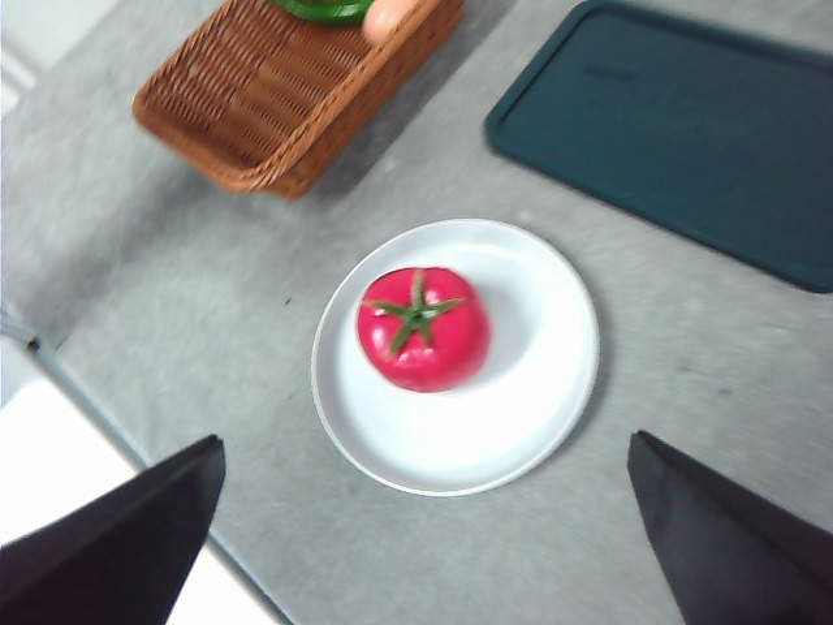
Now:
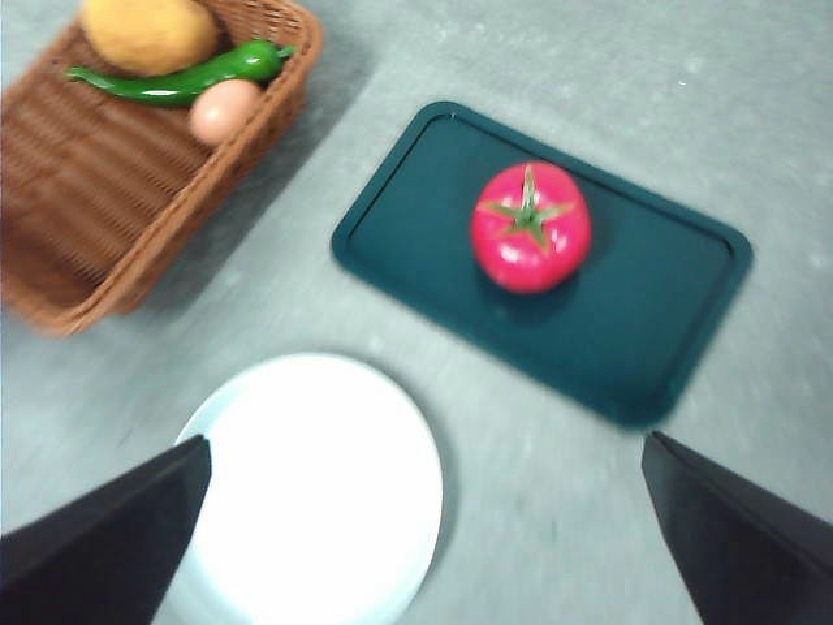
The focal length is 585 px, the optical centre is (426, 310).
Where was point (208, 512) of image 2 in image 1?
[360, 362]
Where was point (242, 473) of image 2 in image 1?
hidden
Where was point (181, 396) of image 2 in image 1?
[339, 266]
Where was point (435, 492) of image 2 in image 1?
[588, 341]
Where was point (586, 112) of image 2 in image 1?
out of view
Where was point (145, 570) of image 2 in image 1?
on the gripper
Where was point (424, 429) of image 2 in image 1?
[578, 281]
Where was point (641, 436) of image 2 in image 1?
[826, 297]
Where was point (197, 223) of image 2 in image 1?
[361, 116]
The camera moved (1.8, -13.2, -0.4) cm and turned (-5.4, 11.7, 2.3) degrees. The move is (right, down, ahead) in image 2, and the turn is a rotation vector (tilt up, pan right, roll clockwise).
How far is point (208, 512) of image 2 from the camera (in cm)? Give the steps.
Same point in image 1: (360, 362)
Lens distortion: small
With the camera's turn undone = (360, 362) rotated by (5.4, -11.7, -2.3) degrees = (236, 313)
Shift in y = 313 - 512 = -199 px
Pixels from centre = 313 - 310 = 3 px
Depth = (focal length · move down - pixels from centre · move ahead) / shift = (585 · (-13.2) - 3 · (-0.4)) / (-199) = (-7722 - (-1.2)) / (-199) = -7720.8 / (-199) = 38.8 cm
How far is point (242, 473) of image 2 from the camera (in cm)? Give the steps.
Same point in image 1: hidden, so can't triangulate
Depth by eye ≈ 39.7 cm
